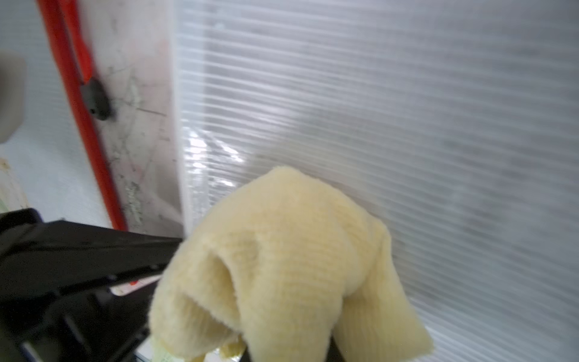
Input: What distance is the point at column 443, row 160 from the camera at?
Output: 0.064 metres.
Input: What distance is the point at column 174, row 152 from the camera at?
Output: 0.108 metres.
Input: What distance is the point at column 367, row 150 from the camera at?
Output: 0.072 metres.
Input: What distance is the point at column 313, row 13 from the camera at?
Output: 0.064 metres.
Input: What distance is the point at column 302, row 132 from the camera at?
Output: 0.078 metres.
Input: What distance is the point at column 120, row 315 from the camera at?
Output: 0.104 metres.
